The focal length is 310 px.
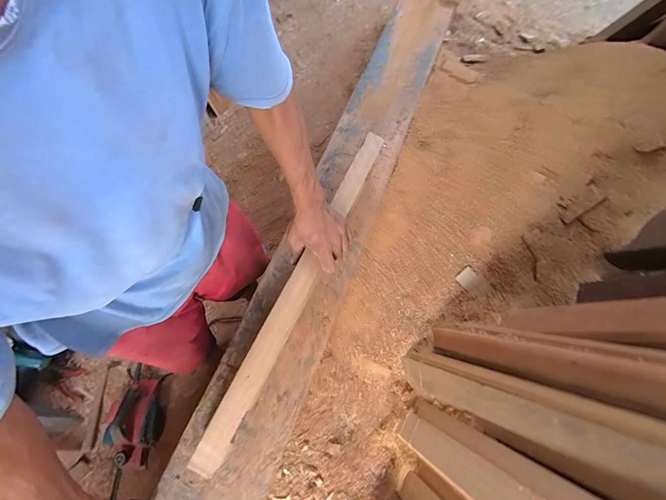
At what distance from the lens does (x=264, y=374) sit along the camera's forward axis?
1.599 feet

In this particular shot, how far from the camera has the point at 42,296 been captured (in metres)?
0.265

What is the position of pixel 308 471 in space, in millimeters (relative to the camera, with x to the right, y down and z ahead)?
(-57, 508, 713)

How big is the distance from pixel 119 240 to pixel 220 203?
12.62 inches

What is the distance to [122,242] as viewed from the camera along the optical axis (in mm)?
308

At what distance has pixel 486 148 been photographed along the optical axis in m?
0.781

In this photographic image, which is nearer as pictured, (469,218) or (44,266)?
(44,266)

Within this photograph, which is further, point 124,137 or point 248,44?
point 248,44

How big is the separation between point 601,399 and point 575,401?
3.1cm

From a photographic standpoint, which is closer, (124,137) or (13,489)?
(124,137)

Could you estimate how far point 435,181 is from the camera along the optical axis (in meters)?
0.779

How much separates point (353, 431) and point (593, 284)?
0.663 meters

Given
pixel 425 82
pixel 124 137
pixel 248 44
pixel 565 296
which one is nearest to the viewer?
pixel 124 137

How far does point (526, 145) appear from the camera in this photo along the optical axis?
757mm

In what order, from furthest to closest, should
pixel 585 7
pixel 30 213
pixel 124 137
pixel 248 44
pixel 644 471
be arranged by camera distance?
1. pixel 585 7
2. pixel 644 471
3. pixel 248 44
4. pixel 124 137
5. pixel 30 213

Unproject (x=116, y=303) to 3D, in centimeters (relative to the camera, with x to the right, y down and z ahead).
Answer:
(-31.6, 7.7, 45.4)

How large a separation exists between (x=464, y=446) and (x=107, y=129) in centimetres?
69.5

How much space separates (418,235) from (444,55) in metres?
0.531

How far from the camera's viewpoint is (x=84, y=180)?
0.238 m

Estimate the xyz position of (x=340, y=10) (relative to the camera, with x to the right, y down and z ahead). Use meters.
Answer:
(0.043, -1.443, 1.868)

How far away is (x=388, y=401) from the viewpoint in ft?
2.514

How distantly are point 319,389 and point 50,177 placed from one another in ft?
2.250

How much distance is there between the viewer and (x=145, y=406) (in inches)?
39.62
